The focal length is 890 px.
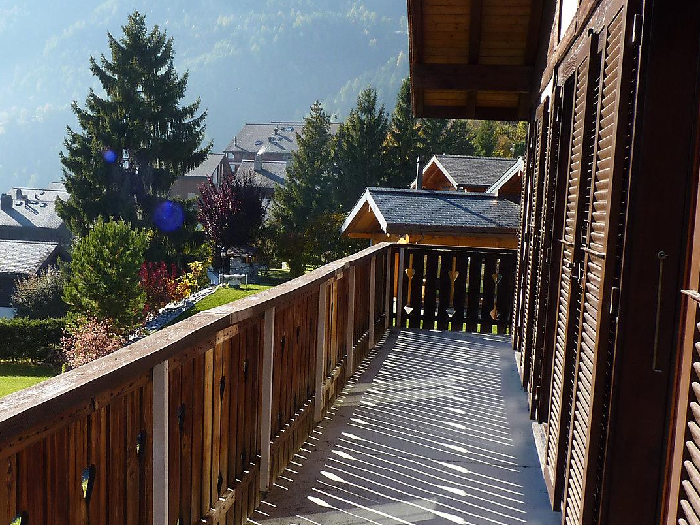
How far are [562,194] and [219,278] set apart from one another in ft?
135

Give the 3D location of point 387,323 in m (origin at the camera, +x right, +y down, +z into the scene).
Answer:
(0.40, 0.68, 9.86)

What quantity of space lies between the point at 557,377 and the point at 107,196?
3935 cm

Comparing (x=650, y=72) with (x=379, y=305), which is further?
(x=379, y=305)

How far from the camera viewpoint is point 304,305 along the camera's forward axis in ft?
16.2

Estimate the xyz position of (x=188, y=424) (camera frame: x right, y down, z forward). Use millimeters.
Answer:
(-540, 543, 2903)

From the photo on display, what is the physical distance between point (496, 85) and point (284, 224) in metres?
40.7

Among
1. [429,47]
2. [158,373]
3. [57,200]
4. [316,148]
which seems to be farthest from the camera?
[316,148]

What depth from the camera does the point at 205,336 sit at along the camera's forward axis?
2.95 m

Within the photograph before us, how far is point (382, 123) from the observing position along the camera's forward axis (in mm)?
55159

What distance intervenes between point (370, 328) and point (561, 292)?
3.78 m

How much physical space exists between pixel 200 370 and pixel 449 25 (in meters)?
6.37

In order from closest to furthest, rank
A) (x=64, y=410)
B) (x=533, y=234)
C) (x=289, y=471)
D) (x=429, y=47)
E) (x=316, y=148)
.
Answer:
(x=64, y=410), (x=289, y=471), (x=533, y=234), (x=429, y=47), (x=316, y=148)

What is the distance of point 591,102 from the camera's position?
3.79m

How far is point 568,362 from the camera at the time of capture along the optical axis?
3.86 metres

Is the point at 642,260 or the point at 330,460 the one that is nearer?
the point at 642,260

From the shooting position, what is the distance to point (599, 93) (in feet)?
11.7

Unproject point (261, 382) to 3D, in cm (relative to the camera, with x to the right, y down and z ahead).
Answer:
(-40, 54, 395)

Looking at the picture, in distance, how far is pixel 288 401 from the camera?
4.57m

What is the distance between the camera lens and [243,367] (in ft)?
12.0

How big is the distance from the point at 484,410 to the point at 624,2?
3.58 meters

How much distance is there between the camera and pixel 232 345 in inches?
135

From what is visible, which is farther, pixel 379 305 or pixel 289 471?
pixel 379 305
